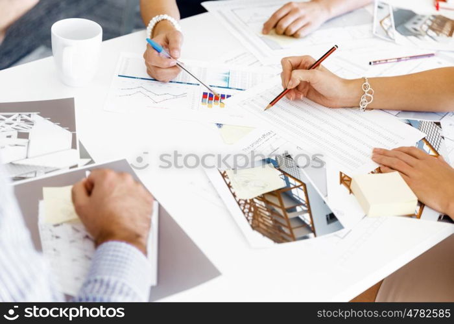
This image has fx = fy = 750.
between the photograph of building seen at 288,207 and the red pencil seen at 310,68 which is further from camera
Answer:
Of the two, the photograph of building seen at 288,207 and the red pencil seen at 310,68, the farther is the red pencil.
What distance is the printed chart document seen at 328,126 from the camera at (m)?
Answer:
Along the camera's viewing axis, the printed chart document seen at 328,126 is 1.177 metres out.
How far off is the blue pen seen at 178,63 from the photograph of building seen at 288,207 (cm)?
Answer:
The real-world distance between the photograph of building seen at 288,207 and the blue pen seen at 178,63 is approximately 33.4 centimetres.
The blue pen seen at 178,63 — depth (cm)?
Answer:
The blue pen seen at 178,63 lies at roughly 122.1 centimetres from the camera.
